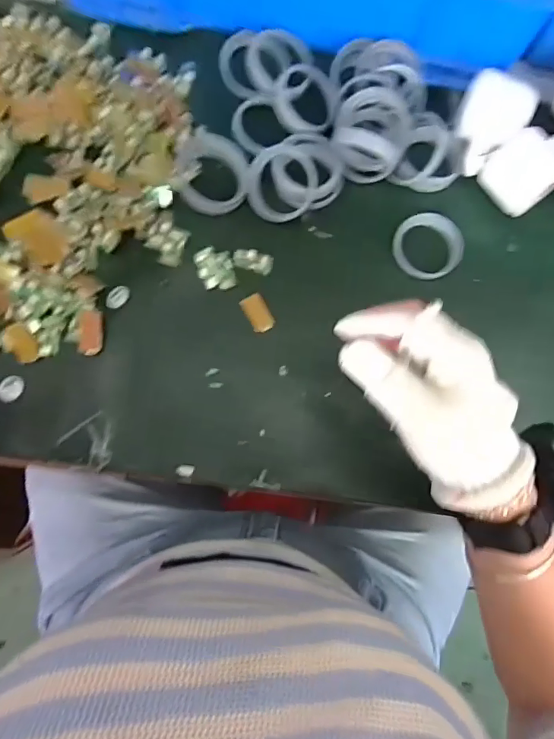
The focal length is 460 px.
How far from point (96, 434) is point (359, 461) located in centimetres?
20.5

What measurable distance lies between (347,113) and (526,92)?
0.504 ft

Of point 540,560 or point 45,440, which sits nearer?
point 540,560

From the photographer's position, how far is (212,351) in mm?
392

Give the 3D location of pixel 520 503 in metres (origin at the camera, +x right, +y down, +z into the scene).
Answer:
(0.149, 0.082, 0.269)

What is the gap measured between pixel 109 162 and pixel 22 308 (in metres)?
0.146

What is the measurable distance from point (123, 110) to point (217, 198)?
0.384 feet

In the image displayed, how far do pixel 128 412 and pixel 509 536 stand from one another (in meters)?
0.288

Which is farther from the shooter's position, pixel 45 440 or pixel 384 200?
pixel 384 200

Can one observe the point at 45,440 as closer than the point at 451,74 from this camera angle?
Yes

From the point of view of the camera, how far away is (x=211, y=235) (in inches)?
16.02

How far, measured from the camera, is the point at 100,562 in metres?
0.508

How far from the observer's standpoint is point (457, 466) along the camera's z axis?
26.8 centimetres

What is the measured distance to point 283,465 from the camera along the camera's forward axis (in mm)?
373

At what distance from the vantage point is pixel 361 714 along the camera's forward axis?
8.74 inches

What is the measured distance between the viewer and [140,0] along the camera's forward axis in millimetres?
423

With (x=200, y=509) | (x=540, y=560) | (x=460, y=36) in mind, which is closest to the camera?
(x=540, y=560)

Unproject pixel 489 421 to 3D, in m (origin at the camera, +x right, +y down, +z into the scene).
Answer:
(0.129, 0.032, 0.269)

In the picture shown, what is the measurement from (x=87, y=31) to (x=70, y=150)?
0.125 m

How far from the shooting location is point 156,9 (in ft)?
1.408

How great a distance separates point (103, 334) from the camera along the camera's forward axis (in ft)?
1.255

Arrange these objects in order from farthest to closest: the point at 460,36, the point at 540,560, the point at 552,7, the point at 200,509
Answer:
the point at 200,509, the point at 460,36, the point at 552,7, the point at 540,560

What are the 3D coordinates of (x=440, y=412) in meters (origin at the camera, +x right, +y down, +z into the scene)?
(0.098, 0.026, 0.268)
